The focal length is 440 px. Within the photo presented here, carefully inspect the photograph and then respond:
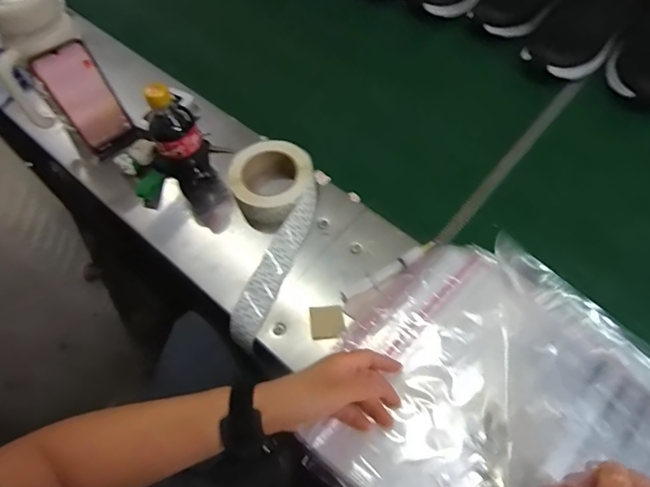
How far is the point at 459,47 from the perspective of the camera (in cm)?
80.1

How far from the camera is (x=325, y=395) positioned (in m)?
0.384

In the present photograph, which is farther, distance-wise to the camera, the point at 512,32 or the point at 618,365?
the point at 512,32

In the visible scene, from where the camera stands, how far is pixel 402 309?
0.503 meters

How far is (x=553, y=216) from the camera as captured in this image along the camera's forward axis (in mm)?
779

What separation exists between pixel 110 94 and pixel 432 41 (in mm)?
577

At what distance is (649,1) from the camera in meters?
0.746

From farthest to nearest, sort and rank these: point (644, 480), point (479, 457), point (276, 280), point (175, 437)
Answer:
1. point (276, 280)
2. point (479, 457)
3. point (175, 437)
4. point (644, 480)

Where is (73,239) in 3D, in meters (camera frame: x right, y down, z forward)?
(-0.451, -0.006, 0.782)

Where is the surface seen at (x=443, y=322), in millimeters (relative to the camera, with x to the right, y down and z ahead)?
(132, 88, 486)

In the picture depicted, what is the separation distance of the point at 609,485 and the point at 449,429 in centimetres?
14.6

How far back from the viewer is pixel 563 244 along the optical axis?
77.3cm

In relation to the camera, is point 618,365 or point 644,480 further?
point 618,365

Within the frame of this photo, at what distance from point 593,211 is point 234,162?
0.612 meters

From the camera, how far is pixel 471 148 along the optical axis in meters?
0.790

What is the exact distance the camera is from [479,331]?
18.81 inches

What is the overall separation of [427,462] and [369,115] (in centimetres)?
64.5

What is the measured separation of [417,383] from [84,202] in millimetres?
1059

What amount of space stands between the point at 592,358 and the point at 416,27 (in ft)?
2.219

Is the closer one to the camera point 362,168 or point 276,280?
point 276,280

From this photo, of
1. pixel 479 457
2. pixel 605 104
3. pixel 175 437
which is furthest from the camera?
pixel 605 104

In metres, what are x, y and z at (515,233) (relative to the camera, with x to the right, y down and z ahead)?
(0.352, -0.018, 0.805)

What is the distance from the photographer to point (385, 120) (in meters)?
0.846
